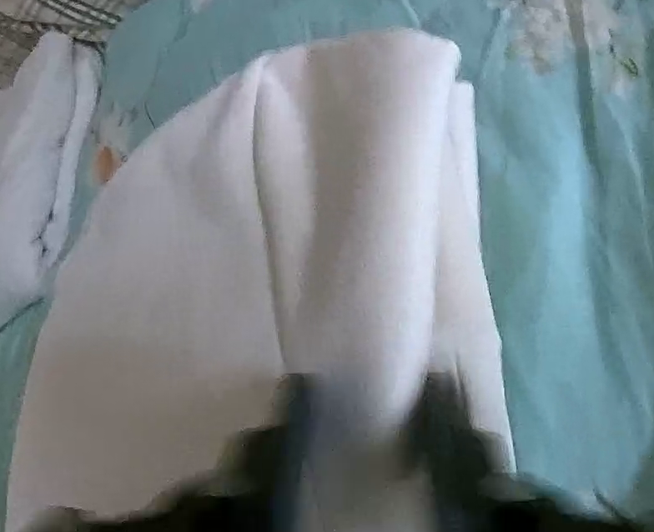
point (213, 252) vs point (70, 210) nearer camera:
Point (213, 252).
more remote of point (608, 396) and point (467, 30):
Point (467, 30).
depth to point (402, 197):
13.9 centimetres.
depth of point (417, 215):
13.7 centimetres.
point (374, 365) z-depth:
12.4 centimetres.
